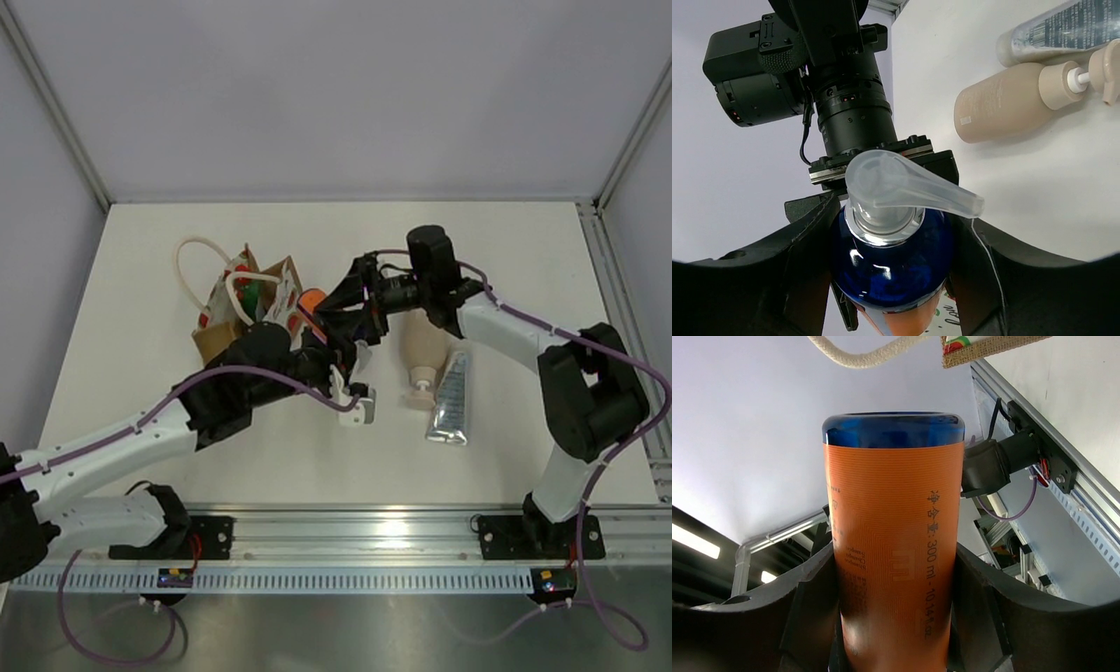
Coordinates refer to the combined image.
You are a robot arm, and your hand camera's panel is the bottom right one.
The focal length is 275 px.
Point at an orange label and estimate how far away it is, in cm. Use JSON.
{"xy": [896, 546], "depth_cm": 9.4}
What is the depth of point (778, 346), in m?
0.549
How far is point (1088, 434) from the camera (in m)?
0.341
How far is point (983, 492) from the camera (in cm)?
46.8
